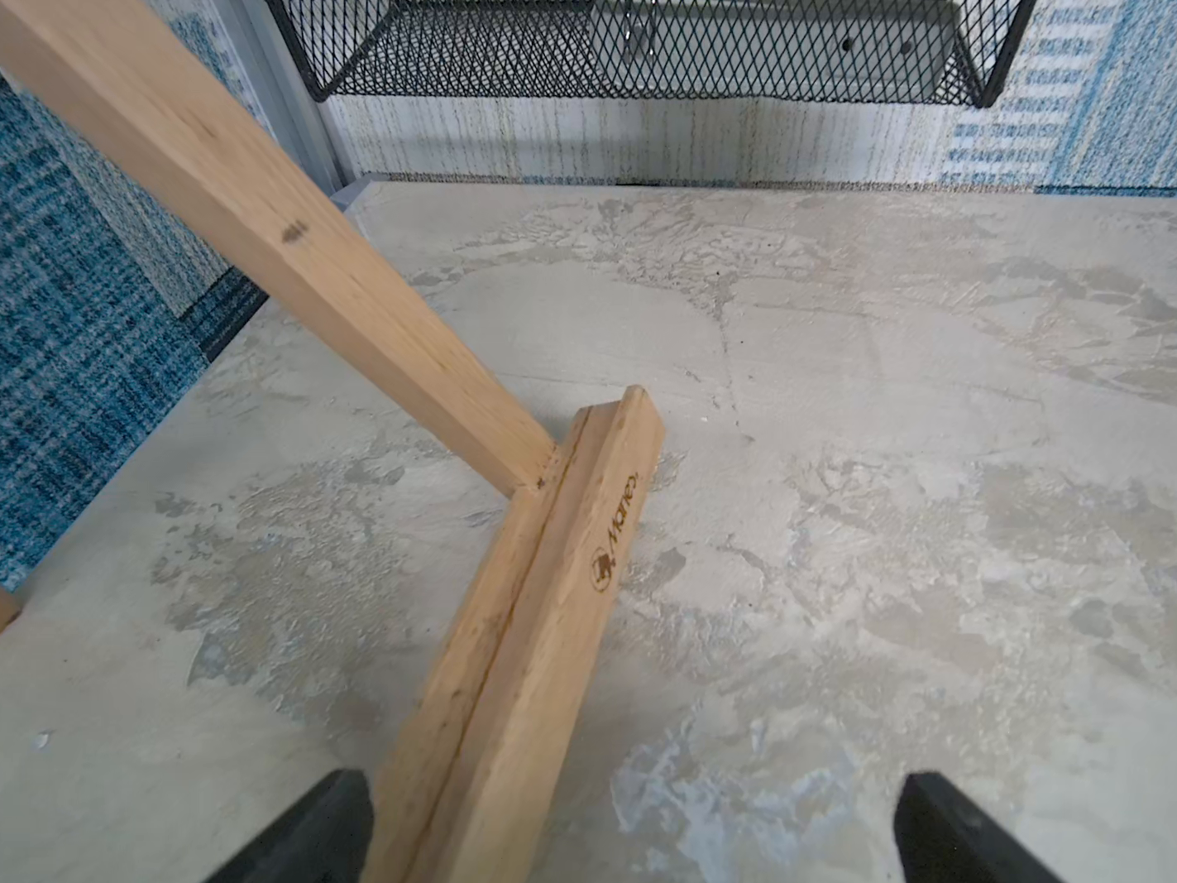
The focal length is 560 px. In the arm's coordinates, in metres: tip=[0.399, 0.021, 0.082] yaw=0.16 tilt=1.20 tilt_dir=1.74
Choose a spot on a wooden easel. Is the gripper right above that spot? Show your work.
Wooden easel: pixel (490, 688)
Spot straight below the gripper: (647, 868)
Error right in the image ≈ -0.033 m
Error up in the image ≈ 0.024 m
Image right, in the arm's axes = (cos(yaw), sin(yaw)) = (cos(0.16), sin(0.16)) = (0.987, 0.159)
Image up, in the arm's axes = (-sin(yaw), cos(yaw)) = (-0.159, 0.987)
Move = error right × image right + error up × image up = -0.033 × (0.987, 0.159) + 0.024 × (-0.159, 0.987) = (-0.036, 0.018) m
New position = tip + move = (0.399, 0.021) + (-0.036, 0.018) = (0.363, 0.039) m
Length of the move = √((-0.036)² + 0.018²) = 0.040 m
Lined up (within 0.02 m)? 0.040 ≥ 0.02, so no
